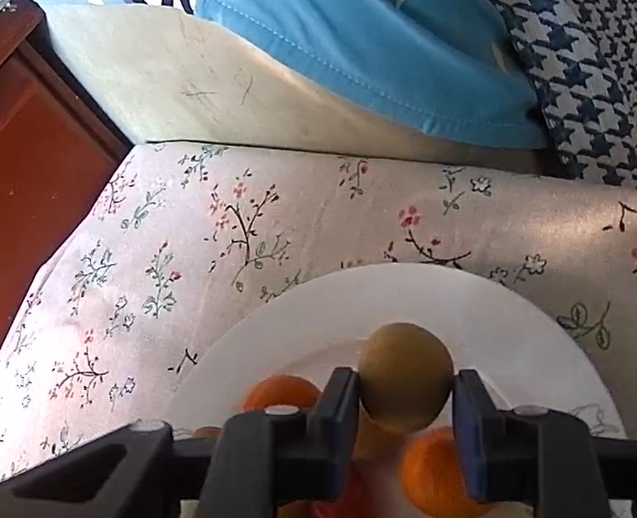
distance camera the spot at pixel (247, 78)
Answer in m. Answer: About 0.310 meters.
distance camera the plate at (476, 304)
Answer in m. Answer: About 0.216 meters.
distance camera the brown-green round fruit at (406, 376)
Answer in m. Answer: About 0.130 meters.
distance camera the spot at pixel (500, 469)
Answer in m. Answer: About 0.091 meters.
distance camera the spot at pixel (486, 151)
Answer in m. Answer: About 0.283 meters.
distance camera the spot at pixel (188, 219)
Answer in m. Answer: About 0.372 meters.
